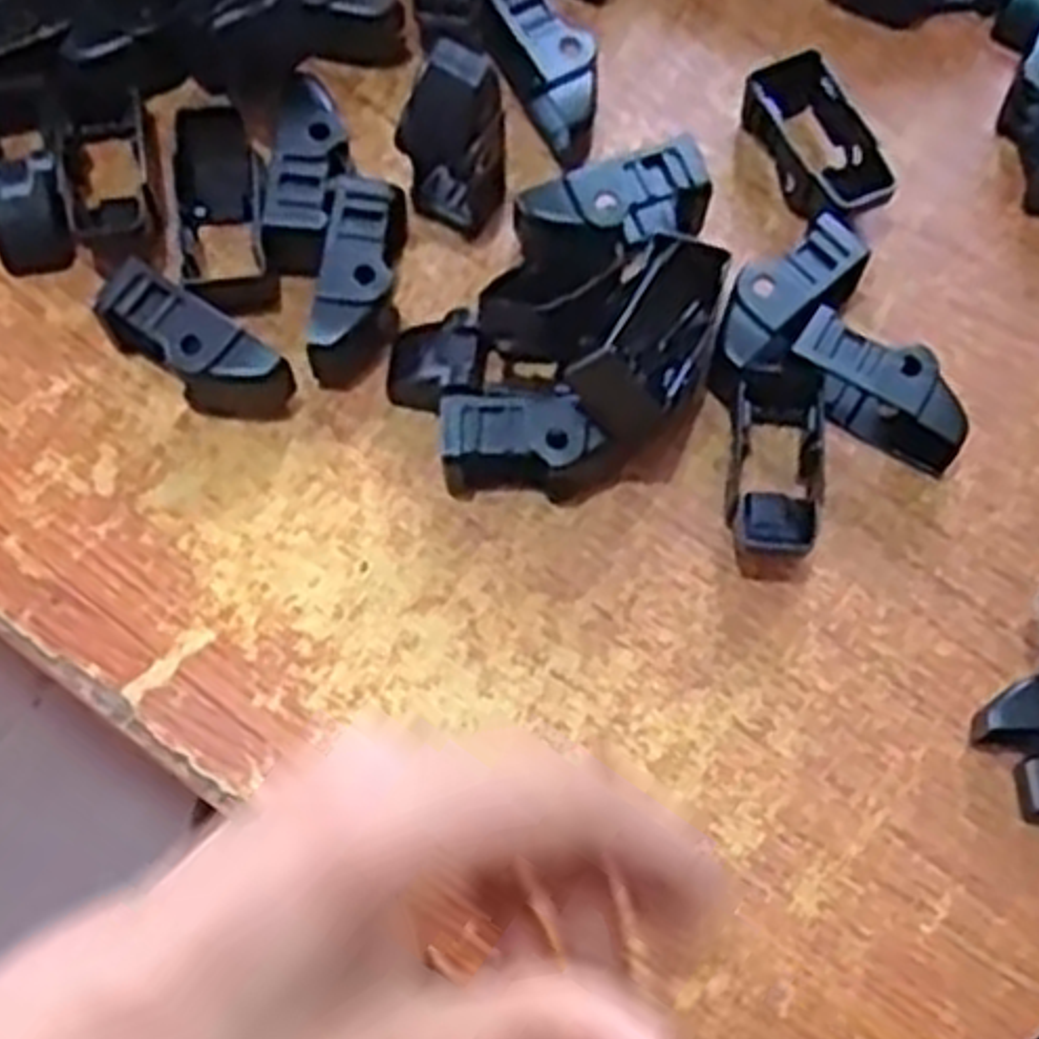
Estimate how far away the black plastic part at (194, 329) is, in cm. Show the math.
Endpoints: (104, 283), (282, 416)
True size: about 5.7 cm
Size in the image = sqrt((282 - 104)^2 + (416 - 283)^2) = 222 px
Focal length: about 1350 px
Depth = focal length * true size / size in the image = 1350 * 5.7 / 222 = 34.7 cm
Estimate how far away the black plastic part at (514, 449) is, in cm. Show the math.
Endpoints: (439, 442), (609, 442)
True size: about 4.3 cm
Size in the image = 609 - 439 = 170 px
Depth = focal length * true size / size in the image = 1350 * 4.3 / 170 = 34.1 cm
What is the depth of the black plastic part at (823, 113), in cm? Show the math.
Endpoints: (764, 66), (854, 220)
True size: about 4.9 cm
Size in the image = sqrt((854 - 764)^2 + (220 - 66)^2) = 178 px
Depth = focal length * true size / size in the image = 1350 * 4.9 / 178 = 37.2 cm
